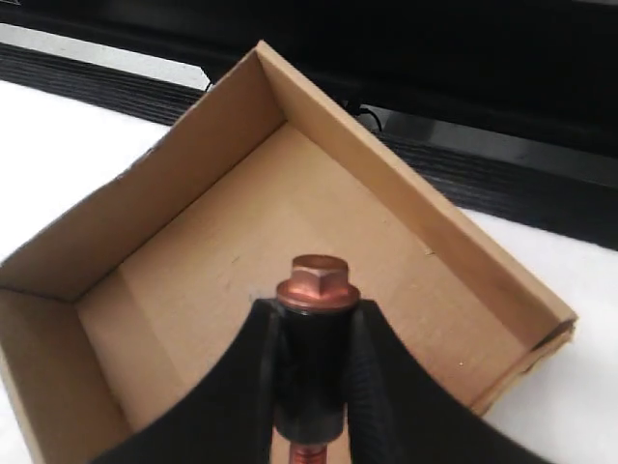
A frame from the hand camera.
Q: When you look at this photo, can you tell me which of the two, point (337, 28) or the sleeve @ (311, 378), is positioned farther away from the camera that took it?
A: point (337, 28)
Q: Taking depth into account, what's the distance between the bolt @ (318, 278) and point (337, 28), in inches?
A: 5.8
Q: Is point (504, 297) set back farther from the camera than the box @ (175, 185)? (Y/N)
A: N
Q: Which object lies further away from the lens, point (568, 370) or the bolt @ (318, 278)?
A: point (568, 370)
